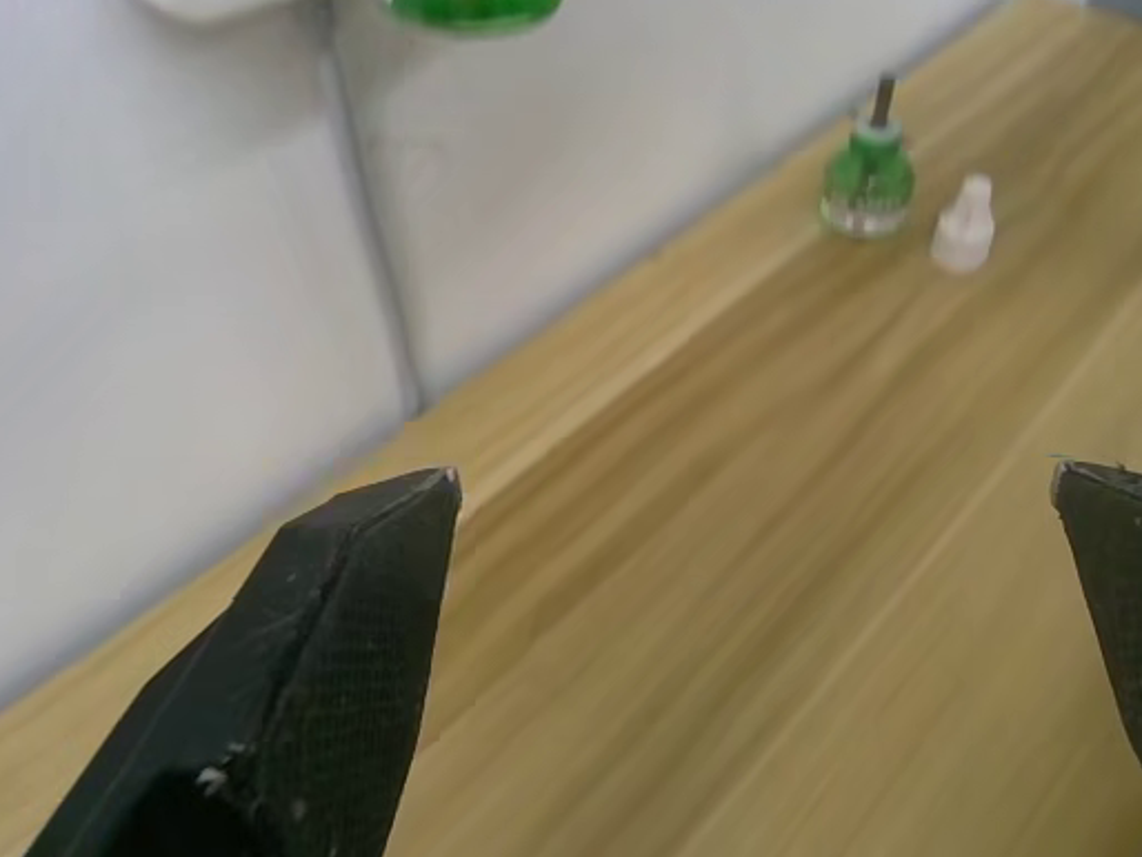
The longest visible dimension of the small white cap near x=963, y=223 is 4.8 cm.
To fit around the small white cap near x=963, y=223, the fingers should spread 2.7 cm.
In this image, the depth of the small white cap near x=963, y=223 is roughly 40.6 cm.
